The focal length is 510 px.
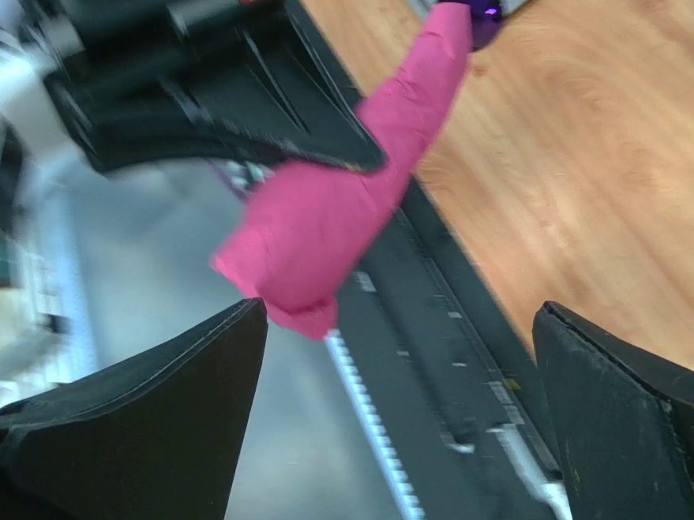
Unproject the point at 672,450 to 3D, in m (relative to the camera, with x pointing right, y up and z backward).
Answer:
(0.046, -0.027, -0.067)

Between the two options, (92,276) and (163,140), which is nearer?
(163,140)

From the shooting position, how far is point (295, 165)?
0.719 ft

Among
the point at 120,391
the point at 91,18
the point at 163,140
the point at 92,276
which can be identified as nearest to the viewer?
the point at 120,391

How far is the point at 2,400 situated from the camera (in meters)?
0.787

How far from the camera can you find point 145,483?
8.5cm

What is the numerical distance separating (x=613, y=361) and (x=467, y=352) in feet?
1.214

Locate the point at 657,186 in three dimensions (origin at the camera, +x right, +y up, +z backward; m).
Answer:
(0.257, 0.061, -0.394)

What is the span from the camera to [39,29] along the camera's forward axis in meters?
0.184

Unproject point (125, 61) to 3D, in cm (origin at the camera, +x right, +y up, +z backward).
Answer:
(-8.2, 7.4, -19.6)

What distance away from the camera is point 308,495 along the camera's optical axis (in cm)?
49.7

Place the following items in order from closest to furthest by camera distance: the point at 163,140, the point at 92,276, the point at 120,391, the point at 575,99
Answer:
the point at 120,391, the point at 163,140, the point at 575,99, the point at 92,276

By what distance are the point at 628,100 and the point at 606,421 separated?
1.395 feet

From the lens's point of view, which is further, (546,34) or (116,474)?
(546,34)

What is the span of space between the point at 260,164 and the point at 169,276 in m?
0.498

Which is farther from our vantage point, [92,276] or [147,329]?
[92,276]

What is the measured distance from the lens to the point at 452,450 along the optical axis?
0.433 m

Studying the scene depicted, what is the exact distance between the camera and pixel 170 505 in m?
0.093

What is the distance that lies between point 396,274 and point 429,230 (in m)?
0.055

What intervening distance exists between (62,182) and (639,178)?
0.859 metres

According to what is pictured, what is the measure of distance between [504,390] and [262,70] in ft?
1.079

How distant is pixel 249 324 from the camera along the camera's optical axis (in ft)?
0.449

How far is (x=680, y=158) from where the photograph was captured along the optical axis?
0.389m
